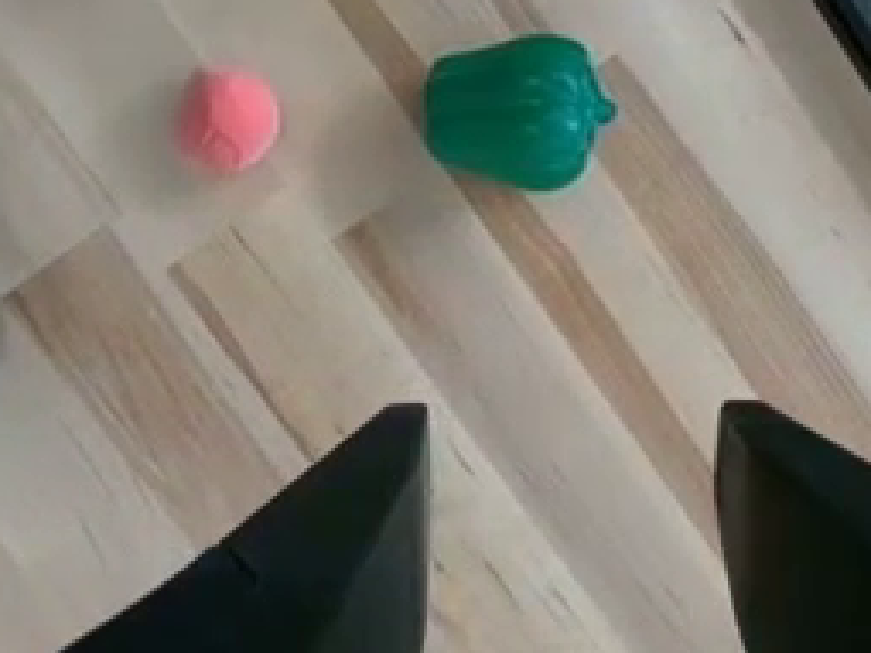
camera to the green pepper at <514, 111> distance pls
Approx. 33 centimetres
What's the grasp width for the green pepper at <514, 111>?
Approx. 6 centimetres
